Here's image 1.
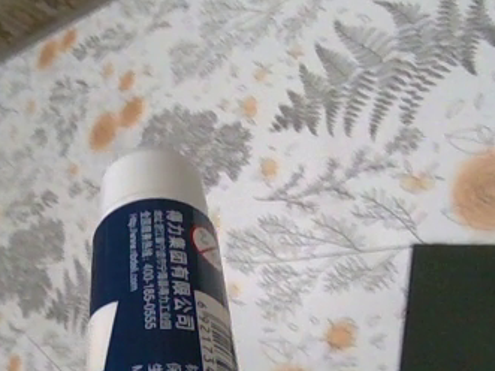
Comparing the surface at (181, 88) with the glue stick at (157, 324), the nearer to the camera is the glue stick at (157, 324).
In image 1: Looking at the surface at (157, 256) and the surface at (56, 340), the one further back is the surface at (56, 340).
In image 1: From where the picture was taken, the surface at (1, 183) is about 670 millimeters away.
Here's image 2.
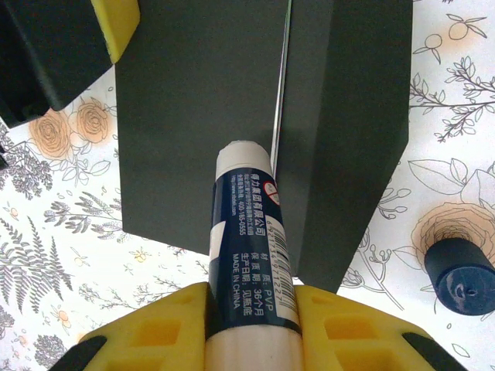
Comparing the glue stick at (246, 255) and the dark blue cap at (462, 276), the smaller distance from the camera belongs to the glue stick.
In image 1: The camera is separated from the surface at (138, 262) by 97 millimeters.
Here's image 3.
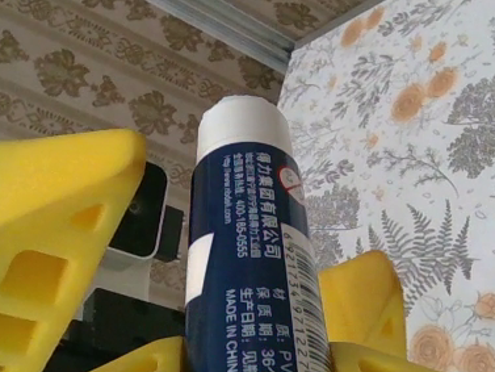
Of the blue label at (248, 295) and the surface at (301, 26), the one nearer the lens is the blue label at (248, 295).
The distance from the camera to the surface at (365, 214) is 497 millimeters.
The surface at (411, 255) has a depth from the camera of 428 millimeters.
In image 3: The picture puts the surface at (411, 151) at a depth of 472 millimeters.
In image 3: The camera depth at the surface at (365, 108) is 559 millimeters.
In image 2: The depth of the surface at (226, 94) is 160 millimeters.
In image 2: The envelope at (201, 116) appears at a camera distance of 169 millimeters.
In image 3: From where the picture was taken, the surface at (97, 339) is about 158 millimeters away.
